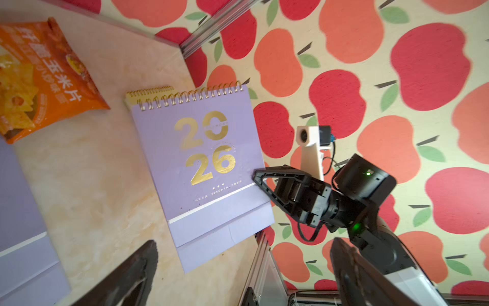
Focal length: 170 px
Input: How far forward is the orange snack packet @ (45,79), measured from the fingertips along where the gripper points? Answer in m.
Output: 0.17 m
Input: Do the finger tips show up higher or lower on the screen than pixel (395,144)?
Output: lower
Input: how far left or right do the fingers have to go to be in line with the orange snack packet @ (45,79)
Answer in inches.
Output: 10 in left
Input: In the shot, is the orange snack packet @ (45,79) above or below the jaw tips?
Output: above
